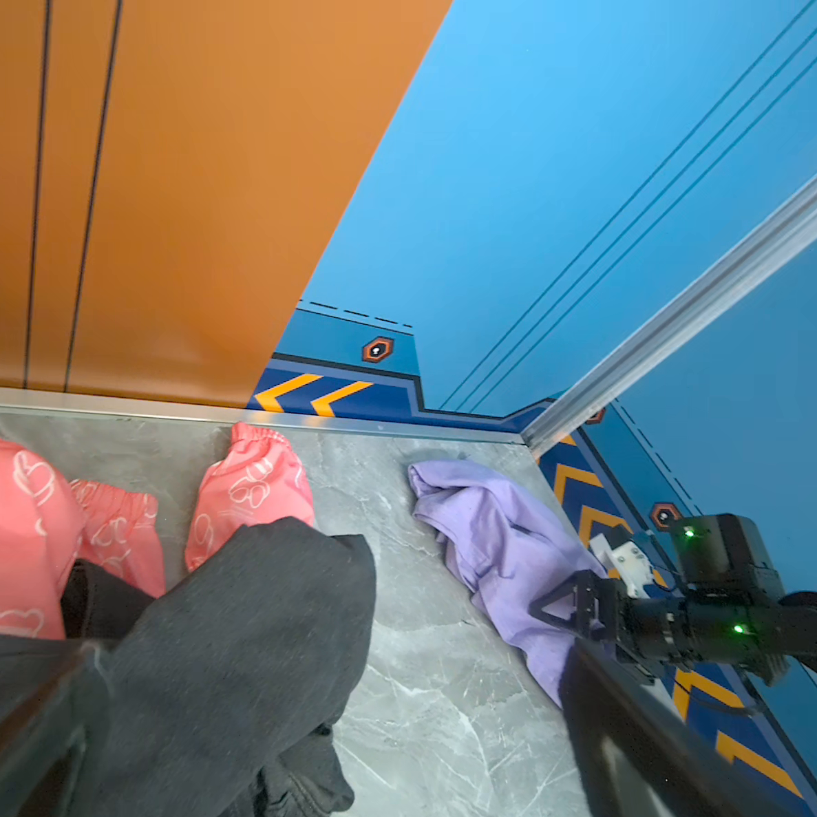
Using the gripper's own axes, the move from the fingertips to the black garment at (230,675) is 2 in left, 5 in down and 4 in forward.
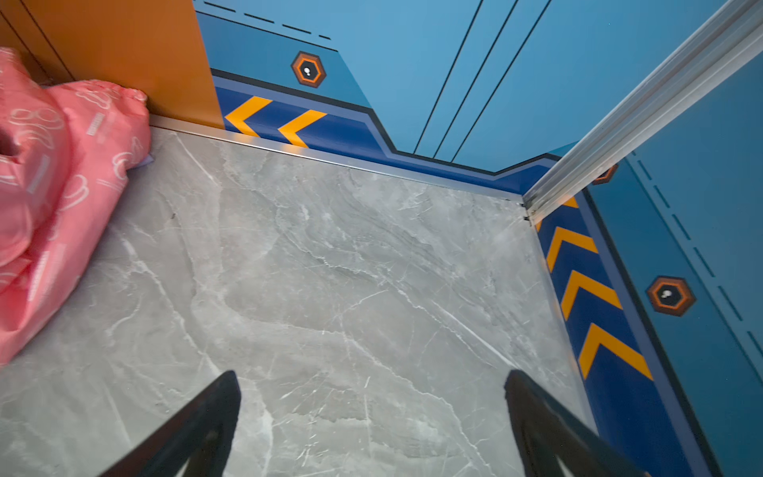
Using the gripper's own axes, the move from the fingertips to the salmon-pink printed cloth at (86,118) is 13 in left, 2 in up and 11 in forward.
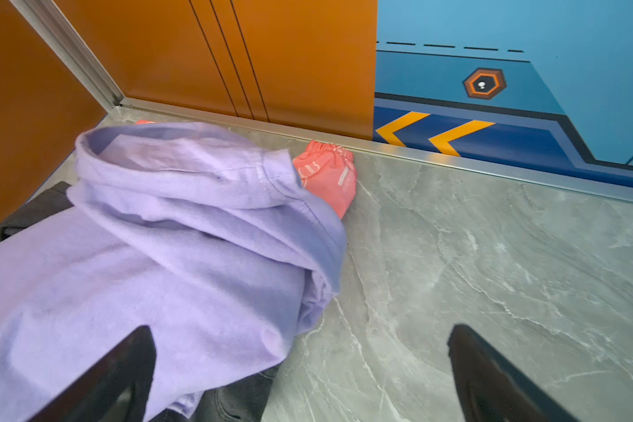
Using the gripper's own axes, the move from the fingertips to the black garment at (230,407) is 2 in left, 8 in down and 3 in forward.
